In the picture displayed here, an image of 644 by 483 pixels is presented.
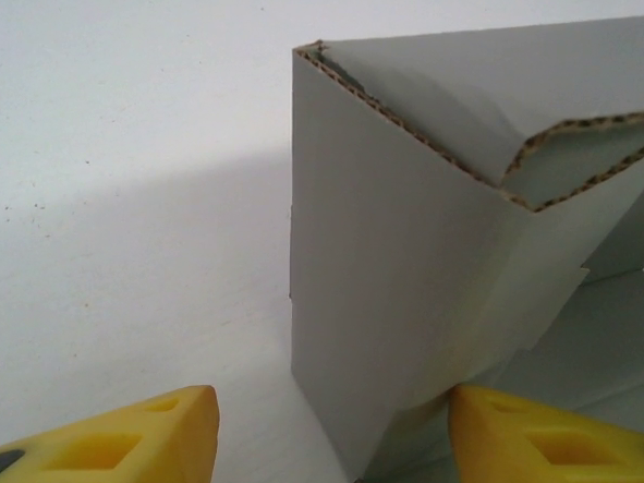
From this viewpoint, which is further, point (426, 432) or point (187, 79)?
point (187, 79)

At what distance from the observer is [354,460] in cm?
11.6

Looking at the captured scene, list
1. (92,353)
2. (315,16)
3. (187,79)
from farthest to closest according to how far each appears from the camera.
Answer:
(315,16)
(187,79)
(92,353)

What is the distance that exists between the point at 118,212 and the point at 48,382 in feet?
0.221

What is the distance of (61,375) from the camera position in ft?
0.424

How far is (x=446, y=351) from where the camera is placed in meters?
0.072

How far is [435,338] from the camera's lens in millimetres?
70

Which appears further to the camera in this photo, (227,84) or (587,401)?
(227,84)

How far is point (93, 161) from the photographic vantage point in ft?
0.591

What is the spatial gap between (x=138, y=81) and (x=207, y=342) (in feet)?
0.481

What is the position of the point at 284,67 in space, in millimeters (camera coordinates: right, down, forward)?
(-21, -97, 238)

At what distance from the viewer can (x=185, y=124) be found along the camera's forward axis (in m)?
0.201

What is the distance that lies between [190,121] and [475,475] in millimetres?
184

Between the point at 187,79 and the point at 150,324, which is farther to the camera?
the point at 187,79

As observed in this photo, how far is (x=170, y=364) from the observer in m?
0.136

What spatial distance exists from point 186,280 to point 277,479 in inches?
2.87

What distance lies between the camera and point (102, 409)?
4.93 inches

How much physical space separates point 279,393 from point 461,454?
66 millimetres

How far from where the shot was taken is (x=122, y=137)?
191 mm

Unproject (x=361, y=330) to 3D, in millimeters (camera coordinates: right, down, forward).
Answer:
(8, 19, 89)

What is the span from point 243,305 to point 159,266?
35 mm

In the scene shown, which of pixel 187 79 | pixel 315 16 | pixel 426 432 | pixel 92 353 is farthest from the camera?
pixel 315 16

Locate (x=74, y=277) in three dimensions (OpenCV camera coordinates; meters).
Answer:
(-0.087, 0.013, 0.149)
